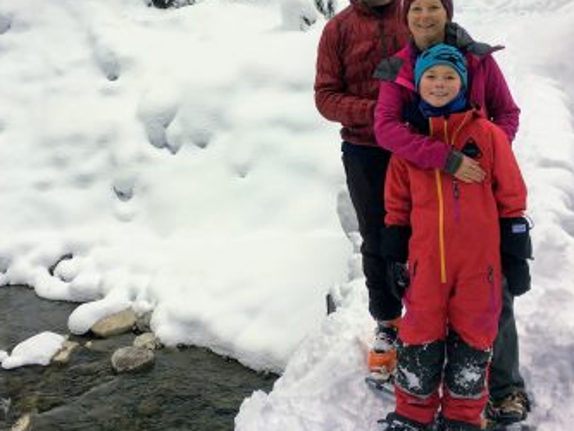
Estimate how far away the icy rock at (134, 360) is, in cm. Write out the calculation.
Edges: (110, 362), (154, 355)
Physical span ≈ 40.1 cm
Span in pixels = √((154 − 110)² + (362 − 355)²) = 45 px
Focal length ≈ 690 px
Depth = focal length × physical span ÷ span in pixels = 690 × 40.1 ÷ 45 = 614.9 cm
